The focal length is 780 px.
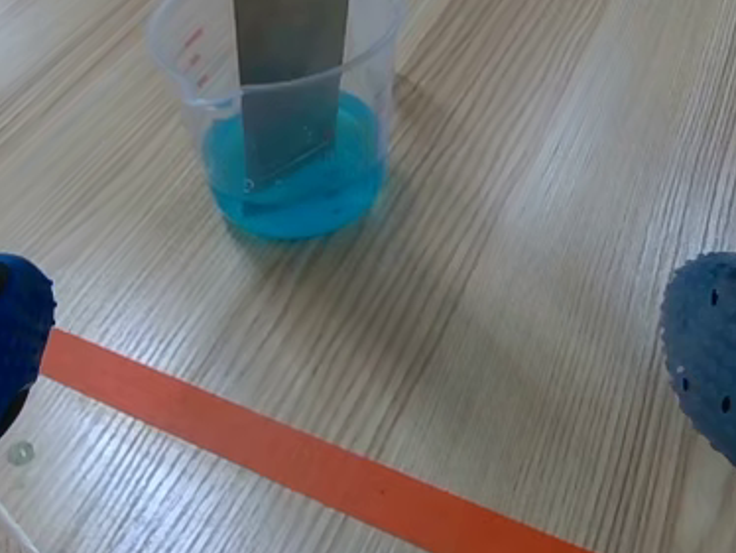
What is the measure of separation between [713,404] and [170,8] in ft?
0.829

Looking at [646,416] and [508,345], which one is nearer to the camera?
[646,416]

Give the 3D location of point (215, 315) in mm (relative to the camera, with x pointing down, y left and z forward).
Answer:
(15, 59, 297)

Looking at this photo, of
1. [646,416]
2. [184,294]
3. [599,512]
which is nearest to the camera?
[599,512]

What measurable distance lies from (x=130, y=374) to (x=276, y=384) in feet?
0.180

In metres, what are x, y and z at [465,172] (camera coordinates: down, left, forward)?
(-0.046, -0.042, 0.341)

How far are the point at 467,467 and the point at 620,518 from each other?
47 mm

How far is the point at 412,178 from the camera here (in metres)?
0.340

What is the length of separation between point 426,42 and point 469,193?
0.117 m

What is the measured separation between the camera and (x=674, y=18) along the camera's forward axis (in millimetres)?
408

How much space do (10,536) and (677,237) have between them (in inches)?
10.05

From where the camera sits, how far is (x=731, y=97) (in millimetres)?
363

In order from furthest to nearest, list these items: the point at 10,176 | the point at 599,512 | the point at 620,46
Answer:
the point at 620,46
the point at 10,176
the point at 599,512

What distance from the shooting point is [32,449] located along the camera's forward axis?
0.262 m

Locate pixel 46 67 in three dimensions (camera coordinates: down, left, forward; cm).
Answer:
(-11.8, 18.2, 41.9)

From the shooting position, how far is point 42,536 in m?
0.241

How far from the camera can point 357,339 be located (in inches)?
11.25

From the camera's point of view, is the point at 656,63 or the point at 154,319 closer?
the point at 154,319

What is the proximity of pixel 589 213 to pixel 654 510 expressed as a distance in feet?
0.410

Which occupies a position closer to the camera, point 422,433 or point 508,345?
point 422,433

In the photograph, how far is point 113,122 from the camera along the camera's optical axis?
381 mm

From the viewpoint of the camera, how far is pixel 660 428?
257 mm

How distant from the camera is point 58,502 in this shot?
0.248 m
